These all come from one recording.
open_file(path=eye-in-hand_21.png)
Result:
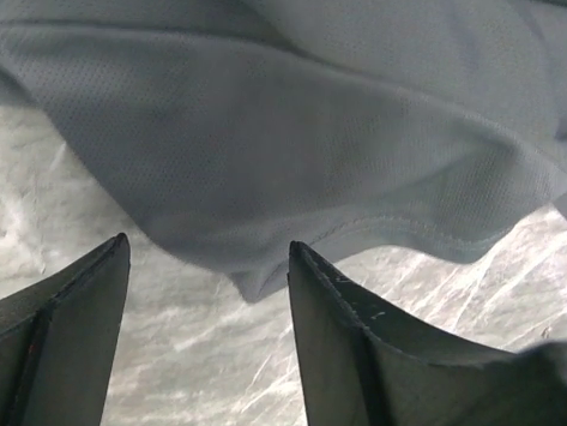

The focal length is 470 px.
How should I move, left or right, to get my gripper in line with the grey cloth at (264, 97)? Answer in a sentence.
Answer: Compared with the jaws, the grey cloth at (264, 97) is off to the right.
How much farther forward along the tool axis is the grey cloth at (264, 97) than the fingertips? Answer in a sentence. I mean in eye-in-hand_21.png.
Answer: Measured along the approach axis, the fingertips are short of the grey cloth at (264, 97) by 1.9 centimeters.
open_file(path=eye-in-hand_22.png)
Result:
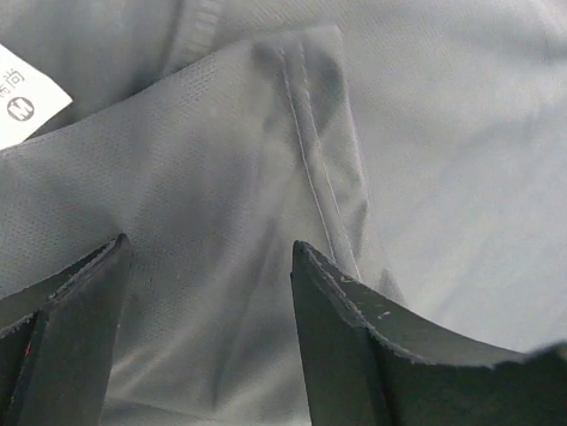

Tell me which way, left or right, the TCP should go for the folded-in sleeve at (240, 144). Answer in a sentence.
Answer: The folded-in sleeve at (240, 144) is positioned to the gripper's right.
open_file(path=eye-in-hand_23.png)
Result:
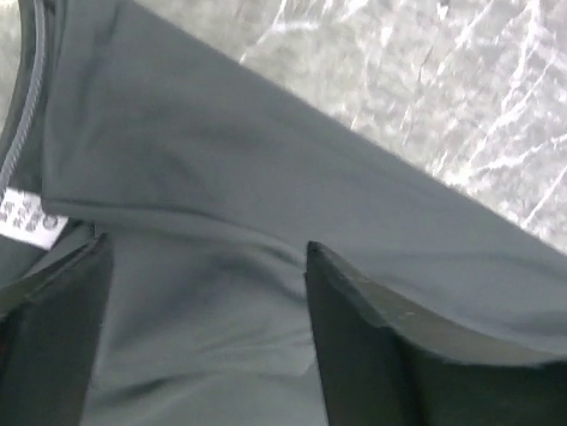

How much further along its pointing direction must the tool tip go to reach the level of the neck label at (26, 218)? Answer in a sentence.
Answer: Moving straight along its axis, the tool tip reaches the level of the neck label at (26, 218) after 4.6 centimeters.
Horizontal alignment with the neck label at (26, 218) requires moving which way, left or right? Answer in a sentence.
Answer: Compared with the jaws, the neck label at (26, 218) is off to the left.
